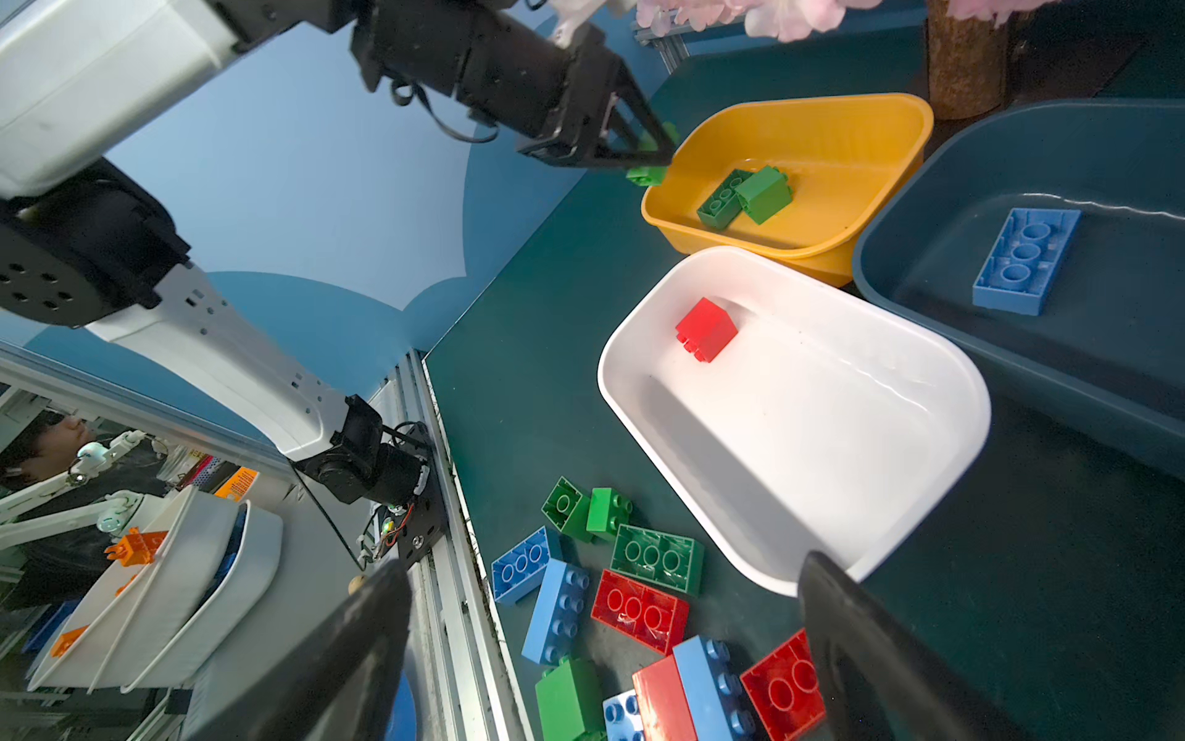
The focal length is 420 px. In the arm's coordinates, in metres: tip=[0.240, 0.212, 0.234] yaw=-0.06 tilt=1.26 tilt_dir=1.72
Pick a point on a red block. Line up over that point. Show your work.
Red block: at (639, 611)
Where the gripper would land: (799, 668)
Offset right in the image: about -0.099 m
Offset up in the image: about 0.038 m
Image right, in the arm's axes = (cos(yaw), sin(yaw)) = (cos(-0.06), sin(-0.06)) = (0.998, -0.060)
Image up, in the arm's axes = (-sin(yaw), cos(yaw)) = (0.060, 0.998)
Move = offset right * image right + offset up * image up = -0.099 * (0.998, -0.060) + 0.038 * (0.060, 0.998) = (-0.097, 0.044) m
New position = tip + move = (0.240, 0.212) + (-0.097, 0.044) = (0.143, 0.256) m
Length of the move = sqrt((-0.097)^2 + 0.044^2) = 0.107 m
Lined up before moving (within 0.02 m)? 0.107 >= 0.02, so no
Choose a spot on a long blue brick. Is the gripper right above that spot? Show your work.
Long blue brick: at (565, 580)
Where the gripper would land: (799, 668)
Offset right in the image: about -0.153 m
Offset up in the image: about 0.061 m
Image right, in the arm's axes = (cos(yaw), sin(yaw)) = (cos(-0.06), sin(-0.06)) = (0.998, -0.060)
Image up, in the arm's axes = (-sin(yaw), cos(yaw)) = (0.060, 0.998)
Move = offset right * image right + offset up * image up = -0.153 * (0.998, -0.060) + 0.061 * (0.060, 0.998) = (-0.149, 0.070) m
New position = tip + move = (0.240, 0.212) + (-0.149, 0.070) = (0.091, 0.282) m
Length of the move = sqrt((-0.149)^2 + 0.070^2) = 0.165 m
Lined up (within 0.02 m)? 0.165 >= 0.02, so no
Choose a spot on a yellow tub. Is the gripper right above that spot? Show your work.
Yellow tub: at (845, 145)
Where the gripper would land: (799, 668)
Offset right in the image: about 0.163 m
Offset up in the image: about 0.363 m
Image right, in the arm's axes = (cos(yaw), sin(yaw)) = (cos(-0.06), sin(-0.06)) = (0.998, -0.060)
Image up, in the arm's axes = (-sin(yaw), cos(yaw)) = (0.060, 0.998)
Move = offset right * image right + offset up * image up = 0.163 * (0.998, -0.060) + 0.363 * (0.060, 0.998) = (0.184, 0.352) m
New position = tip + move = (0.240, 0.212) + (0.184, 0.352) = (0.424, 0.564) m
Length of the move = sqrt(0.184^2 + 0.352^2) = 0.397 m
Lined up (within 0.02 m)? 0.397 >= 0.02, so no
